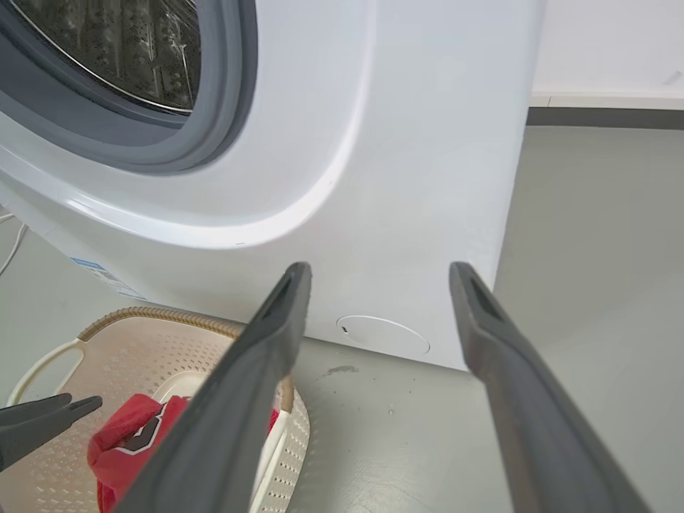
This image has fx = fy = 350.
Could you figure out which of point (127, 366) and point (424, 117) is farther away? -> Point (127, 366) is more distant.
How far away from the viewer does point (318, 420) sit (millimeters)? No need to be exact. -> Estimated at 475 mm.
Tell me the distance from the viewpoint to point (81, 263). Answer in millimeters. No need to be exact. -> 573 mm from the camera.
Compared with point (375, 271), is point (173, 334) closer to the camera? Reply YES or NO. -> NO
What is the distance between the camera and point (361, 206) (millimeters)? No need to be exact. -> About 242 mm.
What's the straight distance from point (81, 263) over to point (375, 271) (millimeters)? No need to be exact. -> Around 510 mm.
